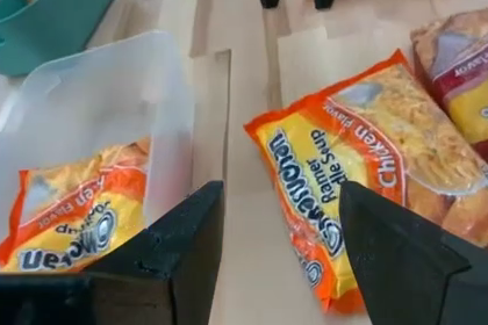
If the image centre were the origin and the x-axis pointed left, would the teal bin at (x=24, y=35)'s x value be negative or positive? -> Positive.
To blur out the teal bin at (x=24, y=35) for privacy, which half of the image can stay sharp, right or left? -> Right.
